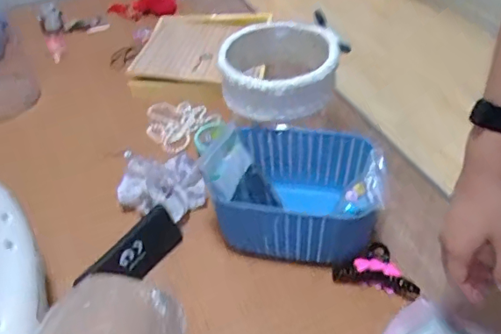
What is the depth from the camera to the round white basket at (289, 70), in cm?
76.5
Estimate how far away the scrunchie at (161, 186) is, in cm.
78.0
